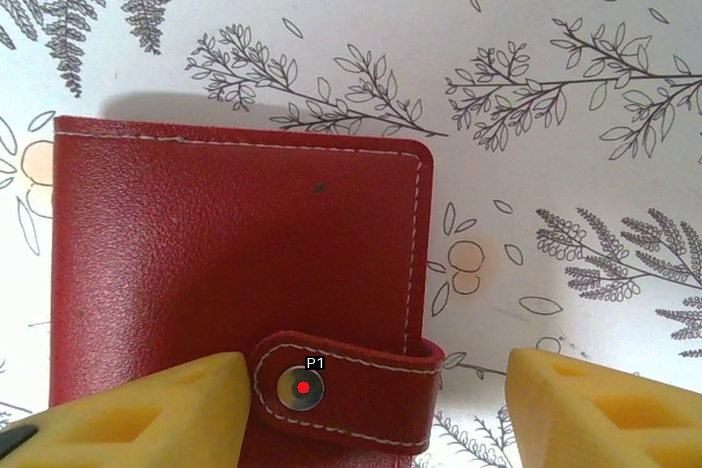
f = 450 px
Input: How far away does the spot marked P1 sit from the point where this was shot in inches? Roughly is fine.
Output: 3 in
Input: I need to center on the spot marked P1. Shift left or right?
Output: left
